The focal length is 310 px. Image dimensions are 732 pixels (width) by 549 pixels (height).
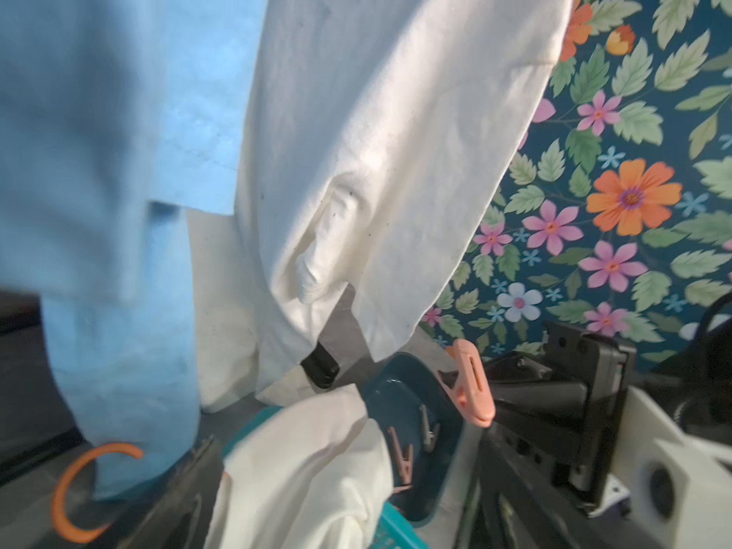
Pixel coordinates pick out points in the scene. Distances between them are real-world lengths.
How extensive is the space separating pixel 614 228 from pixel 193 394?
0.699 meters

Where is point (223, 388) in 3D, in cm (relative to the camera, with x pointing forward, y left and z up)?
(42.7, 20.2, -15.1)

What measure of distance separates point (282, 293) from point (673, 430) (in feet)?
0.898

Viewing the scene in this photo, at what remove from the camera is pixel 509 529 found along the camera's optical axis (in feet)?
0.229

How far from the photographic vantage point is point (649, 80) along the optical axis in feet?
1.632

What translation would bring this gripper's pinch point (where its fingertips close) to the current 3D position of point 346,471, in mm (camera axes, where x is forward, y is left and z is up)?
(191, 15, -122)

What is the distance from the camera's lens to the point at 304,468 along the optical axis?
309 millimetres

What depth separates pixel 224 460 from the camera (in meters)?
0.267

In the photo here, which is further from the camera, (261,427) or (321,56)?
(261,427)

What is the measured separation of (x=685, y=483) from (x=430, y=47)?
8.50 inches

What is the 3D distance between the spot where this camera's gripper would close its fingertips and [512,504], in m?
0.045

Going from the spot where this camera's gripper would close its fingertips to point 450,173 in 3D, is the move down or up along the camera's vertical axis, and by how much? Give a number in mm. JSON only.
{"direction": "up", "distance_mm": 112}

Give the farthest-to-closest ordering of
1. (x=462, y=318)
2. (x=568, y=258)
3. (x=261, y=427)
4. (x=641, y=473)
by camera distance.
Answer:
(x=462, y=318), (x=568, y=258), (x=261, y=427), (x=641, y=473)

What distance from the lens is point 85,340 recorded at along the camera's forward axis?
13.9cm

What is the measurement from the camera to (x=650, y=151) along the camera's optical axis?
52.2 centimetres

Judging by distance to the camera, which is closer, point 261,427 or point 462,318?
point 261,427

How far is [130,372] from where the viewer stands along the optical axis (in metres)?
0.170

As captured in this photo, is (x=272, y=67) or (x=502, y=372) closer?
(x=502, y=372)

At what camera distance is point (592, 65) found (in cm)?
52.4

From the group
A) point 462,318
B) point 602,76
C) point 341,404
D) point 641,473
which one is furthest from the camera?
point 462,318

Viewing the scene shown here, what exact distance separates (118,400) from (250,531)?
0.187 metres

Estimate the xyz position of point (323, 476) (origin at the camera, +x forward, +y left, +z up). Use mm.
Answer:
(288, 41, -180)

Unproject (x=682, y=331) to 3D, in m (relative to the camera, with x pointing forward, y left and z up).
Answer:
(0.564, -0.561, -0.094)

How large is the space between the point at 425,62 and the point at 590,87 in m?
0.521

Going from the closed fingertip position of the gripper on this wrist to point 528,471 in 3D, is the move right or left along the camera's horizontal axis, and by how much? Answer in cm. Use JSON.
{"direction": "right", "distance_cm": 4.1}

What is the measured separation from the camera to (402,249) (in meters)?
0.234

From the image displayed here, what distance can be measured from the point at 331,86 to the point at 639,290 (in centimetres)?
65.9
